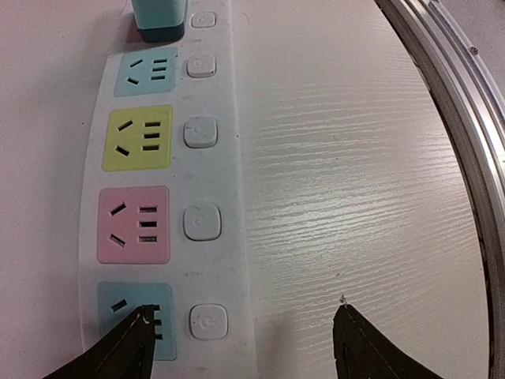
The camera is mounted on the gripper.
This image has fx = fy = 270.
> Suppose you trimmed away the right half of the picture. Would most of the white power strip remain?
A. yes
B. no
A
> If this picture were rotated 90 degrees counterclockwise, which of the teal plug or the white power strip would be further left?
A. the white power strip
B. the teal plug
B
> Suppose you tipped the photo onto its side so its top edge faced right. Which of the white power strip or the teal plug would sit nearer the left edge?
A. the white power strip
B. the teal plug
A
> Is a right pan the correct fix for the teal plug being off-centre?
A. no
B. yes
A
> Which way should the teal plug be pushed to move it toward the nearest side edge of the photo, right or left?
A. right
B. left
B
